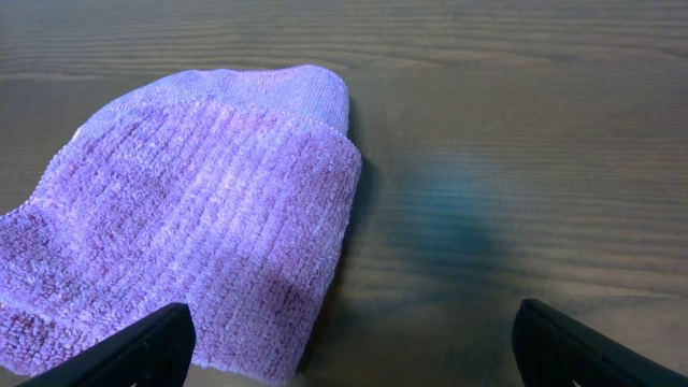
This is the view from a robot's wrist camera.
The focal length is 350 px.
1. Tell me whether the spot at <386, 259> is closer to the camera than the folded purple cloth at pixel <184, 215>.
No.
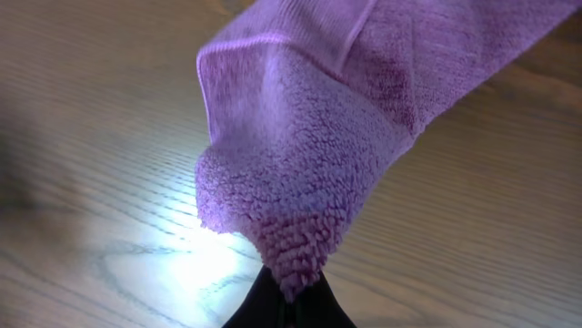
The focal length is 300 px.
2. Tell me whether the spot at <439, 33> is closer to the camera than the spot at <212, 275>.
Yes.
